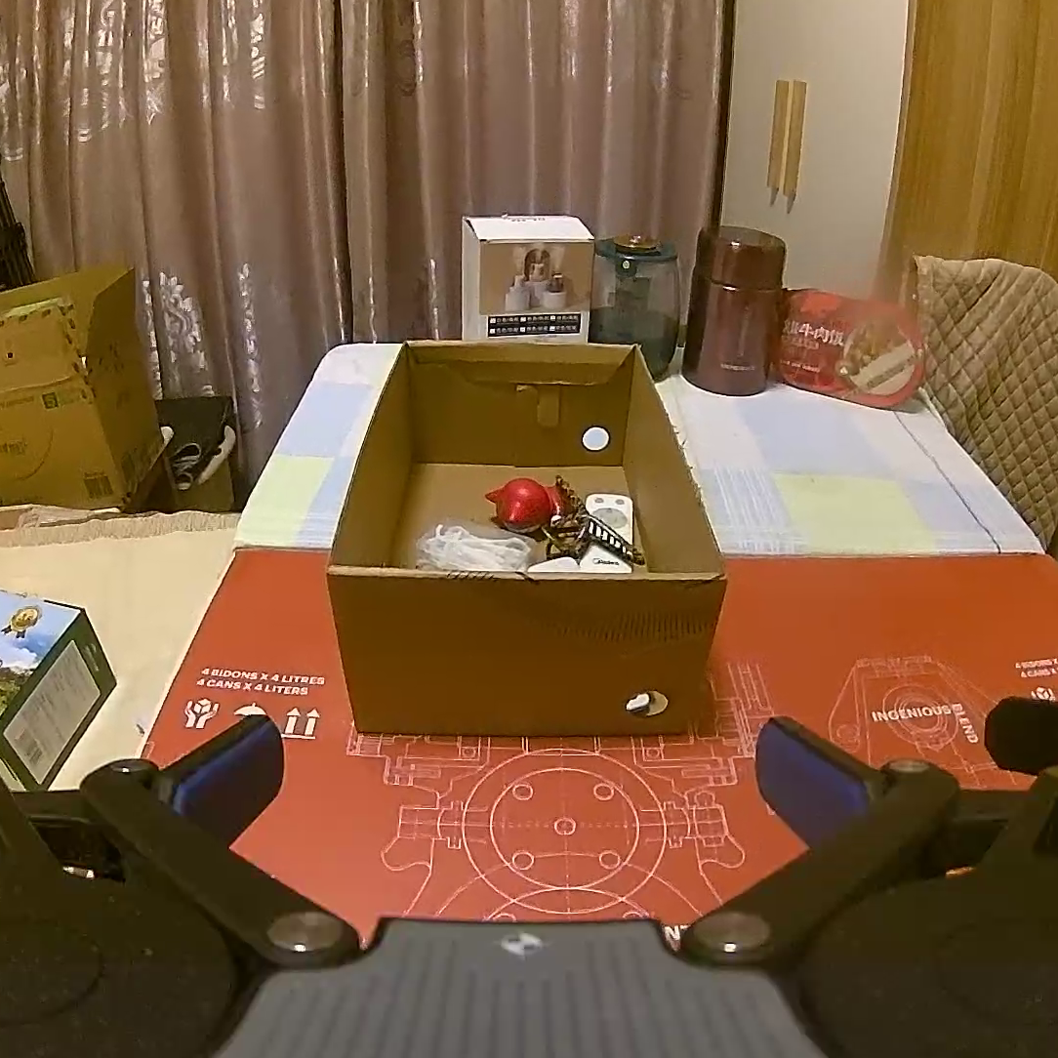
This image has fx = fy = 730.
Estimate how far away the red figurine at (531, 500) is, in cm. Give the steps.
Physical size ≈ 5.4 cm
Edge pixels: (496, 518), (553, 490)
Size in the image = √((553 − 496)² + (518 − 490)²) = 64 px
Distance = focal length × physical size / size in the image = 730 × 5.4 / 64 = 61.6 cm
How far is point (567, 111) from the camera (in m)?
1.458
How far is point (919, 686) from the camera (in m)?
0.478
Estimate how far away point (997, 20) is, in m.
0.642
